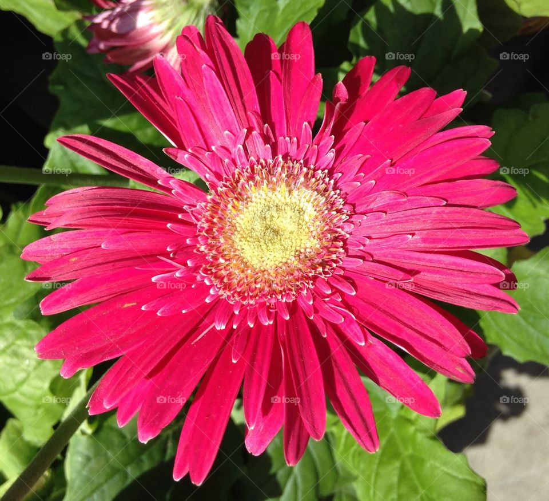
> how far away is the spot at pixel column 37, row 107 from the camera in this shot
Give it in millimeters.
214
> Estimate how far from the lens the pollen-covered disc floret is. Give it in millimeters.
170
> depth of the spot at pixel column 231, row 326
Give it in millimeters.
155
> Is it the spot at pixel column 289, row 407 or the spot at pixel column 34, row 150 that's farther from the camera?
spot at pixel column 34, row 150
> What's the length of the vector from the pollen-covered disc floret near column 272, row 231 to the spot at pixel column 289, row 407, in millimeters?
44
